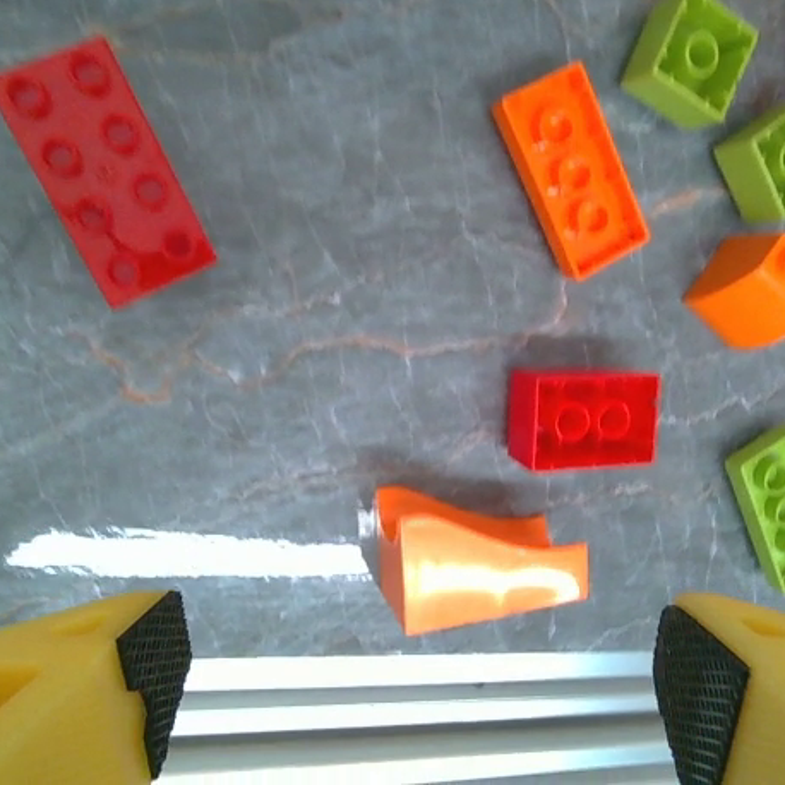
From the viewpoint of the camera, is the lime brick at <773, 477> to the right or left of the red block at <76, 120>?
right
Does the lime brick at <773, 477> need to move down or up in the image so that it reaches the red block at <76, 120>?
up
So to get the lime brick at <773, 477> to the red block at <76, 120>, are we moving it closer to the camera or farther from the camera?
closer
